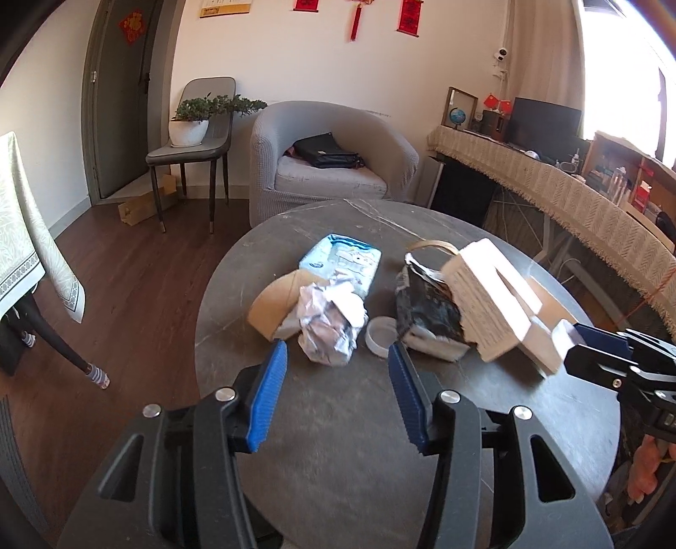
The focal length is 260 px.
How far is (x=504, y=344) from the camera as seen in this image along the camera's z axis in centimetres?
14.4

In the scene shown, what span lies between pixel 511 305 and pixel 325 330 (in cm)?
13.0

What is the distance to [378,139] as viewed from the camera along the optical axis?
44.56 inches

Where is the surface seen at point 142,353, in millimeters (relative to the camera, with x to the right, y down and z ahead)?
(-615, 233, 632)

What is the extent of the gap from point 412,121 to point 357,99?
389mm

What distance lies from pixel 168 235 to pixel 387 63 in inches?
63.04

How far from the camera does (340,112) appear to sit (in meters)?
1.262

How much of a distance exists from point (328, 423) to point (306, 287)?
0.249 ft

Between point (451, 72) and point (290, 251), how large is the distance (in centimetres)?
179.4

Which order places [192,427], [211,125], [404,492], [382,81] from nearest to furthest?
[192,427] → [404,492] → [211,125] → [382,81]

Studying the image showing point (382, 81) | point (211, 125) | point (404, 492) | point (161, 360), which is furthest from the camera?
point (382, 81)

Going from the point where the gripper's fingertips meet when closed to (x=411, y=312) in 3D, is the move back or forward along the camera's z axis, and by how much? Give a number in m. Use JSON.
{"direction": "forward", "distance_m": 0.033}

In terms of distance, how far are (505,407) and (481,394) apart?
2.4 cm

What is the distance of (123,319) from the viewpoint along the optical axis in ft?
2.306

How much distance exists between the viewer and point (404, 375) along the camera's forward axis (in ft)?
0.306

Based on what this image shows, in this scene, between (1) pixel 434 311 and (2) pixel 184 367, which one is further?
(2) pixel 184 367

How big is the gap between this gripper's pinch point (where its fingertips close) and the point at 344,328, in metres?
0.011

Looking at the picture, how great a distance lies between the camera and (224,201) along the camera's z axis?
1.532 metres

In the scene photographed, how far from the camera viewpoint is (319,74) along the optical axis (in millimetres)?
1169

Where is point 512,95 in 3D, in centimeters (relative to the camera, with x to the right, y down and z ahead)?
(120.6, -126.2, 112.5)

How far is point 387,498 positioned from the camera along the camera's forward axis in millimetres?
95

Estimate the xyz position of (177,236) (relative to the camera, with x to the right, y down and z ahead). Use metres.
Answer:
(-0.820, -0.225, 1.154)

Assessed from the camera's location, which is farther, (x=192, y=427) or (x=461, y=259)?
(x=461, y=259)

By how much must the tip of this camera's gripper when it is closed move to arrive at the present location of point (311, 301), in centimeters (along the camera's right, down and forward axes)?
(-1.3, -2.4, 0.3)

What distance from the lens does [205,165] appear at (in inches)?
55.14

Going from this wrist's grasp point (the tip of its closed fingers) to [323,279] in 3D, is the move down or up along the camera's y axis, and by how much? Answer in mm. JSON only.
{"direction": "up", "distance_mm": 35}

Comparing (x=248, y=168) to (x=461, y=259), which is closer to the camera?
(x=461, y=259)
